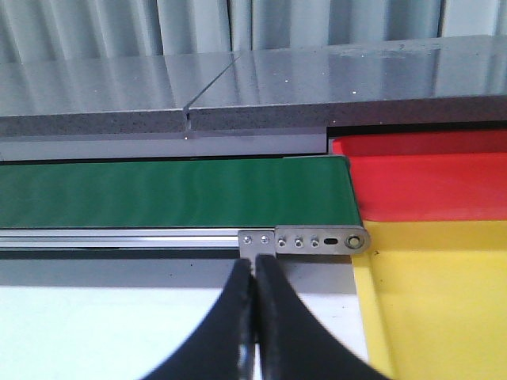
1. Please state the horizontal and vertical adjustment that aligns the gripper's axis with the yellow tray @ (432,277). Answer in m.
right by 0.163 metres and down by 0.141 metres
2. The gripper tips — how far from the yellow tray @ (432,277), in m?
0.304 metres
